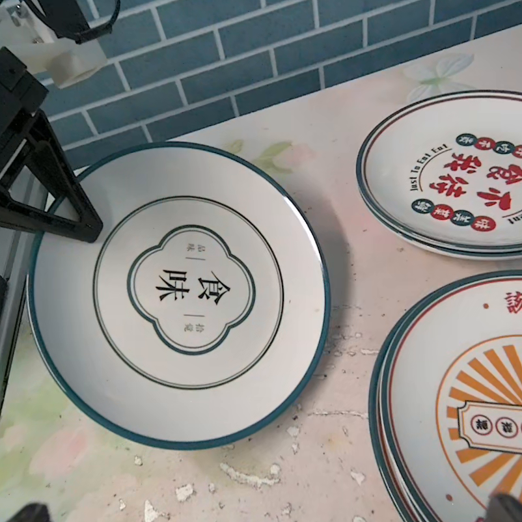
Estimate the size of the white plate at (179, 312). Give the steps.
Actual size ≈ 18.7 cm
Opposite edges: (97, 419), (266, 175)
Size in the image = √((266 − 97)² + (419 − 175)²) = 297 px
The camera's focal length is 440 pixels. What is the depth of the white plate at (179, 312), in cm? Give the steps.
Distance from the camera = focal length × actual size ÷ size in the image = 440 × 18.7 ÷ 297 = 27.7 cm
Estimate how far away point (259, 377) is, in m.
0.285
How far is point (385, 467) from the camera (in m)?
0.244
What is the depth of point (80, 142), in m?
0.591
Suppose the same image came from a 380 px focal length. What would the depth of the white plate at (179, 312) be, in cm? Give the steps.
Distance from the camera = focal length × actual size ÷ size in the image = 380 × 18.7 ÷ 297 = 23.9 cm
